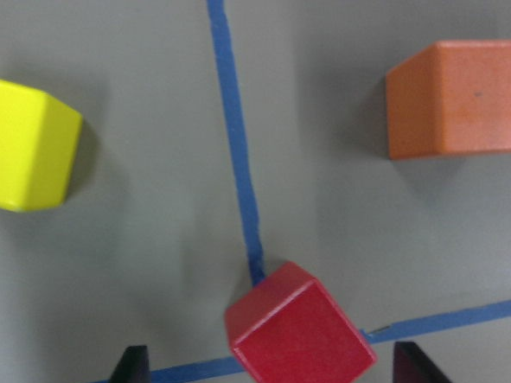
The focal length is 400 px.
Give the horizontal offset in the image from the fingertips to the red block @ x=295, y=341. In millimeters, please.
right: 13 millimeters
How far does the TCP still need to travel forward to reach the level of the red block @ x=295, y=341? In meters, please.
roughly 0.013 meters
